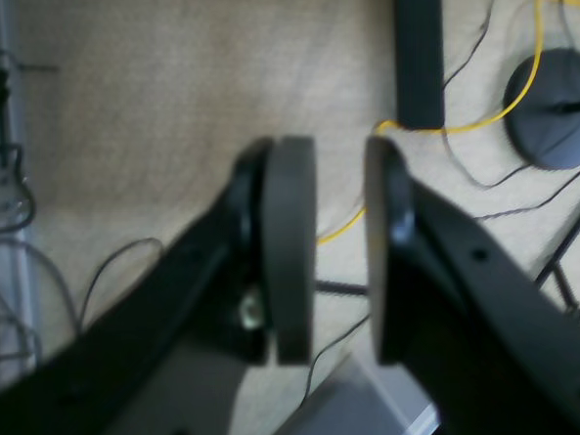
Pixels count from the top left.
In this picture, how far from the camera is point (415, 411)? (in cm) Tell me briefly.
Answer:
Point (415, 411) lies at roughly 63 centimeters from the camera.
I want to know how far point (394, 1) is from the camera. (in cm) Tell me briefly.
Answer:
Point (394, 1) is at a depth of 81 centimeters.
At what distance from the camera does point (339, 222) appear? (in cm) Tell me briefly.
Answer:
Along the camera's viewing axis, point (339, 222) is 84 centimeters out.
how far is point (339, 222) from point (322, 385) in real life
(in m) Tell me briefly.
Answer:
Taking depth into account, point (322, 385) and point (339, 222) are 0.27 meters apart.
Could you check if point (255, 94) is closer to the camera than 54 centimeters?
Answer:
no
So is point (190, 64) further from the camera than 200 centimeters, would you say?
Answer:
no
